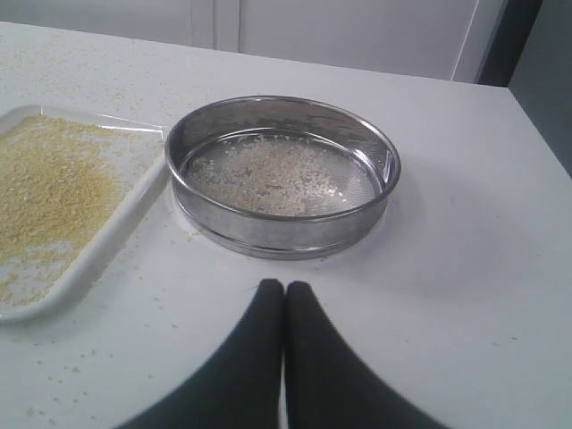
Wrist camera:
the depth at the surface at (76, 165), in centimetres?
Somewhere near 42.3 centimetres.
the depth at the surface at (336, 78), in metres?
It's about 0.658 metres away.
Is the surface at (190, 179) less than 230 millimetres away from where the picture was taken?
no
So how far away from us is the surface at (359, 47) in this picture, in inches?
It's roughly 36.5 inches from the lens.
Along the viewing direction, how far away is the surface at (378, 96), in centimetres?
Looks like 61.4 centimetres.
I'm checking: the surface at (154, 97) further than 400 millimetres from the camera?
yes
